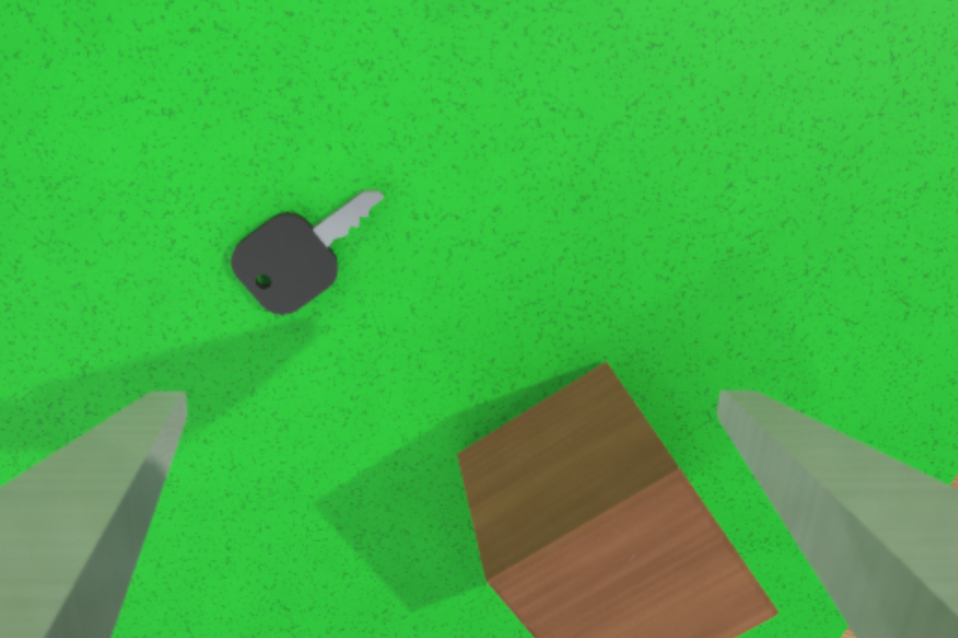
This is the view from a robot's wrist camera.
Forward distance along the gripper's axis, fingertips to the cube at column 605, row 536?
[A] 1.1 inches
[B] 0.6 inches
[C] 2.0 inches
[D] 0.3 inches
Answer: [A]
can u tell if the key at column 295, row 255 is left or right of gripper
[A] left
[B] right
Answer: [A]
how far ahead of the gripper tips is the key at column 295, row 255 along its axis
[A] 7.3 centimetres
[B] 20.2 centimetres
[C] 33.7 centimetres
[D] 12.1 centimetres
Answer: [A]
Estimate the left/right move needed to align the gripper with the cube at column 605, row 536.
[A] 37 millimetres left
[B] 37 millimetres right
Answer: [B]
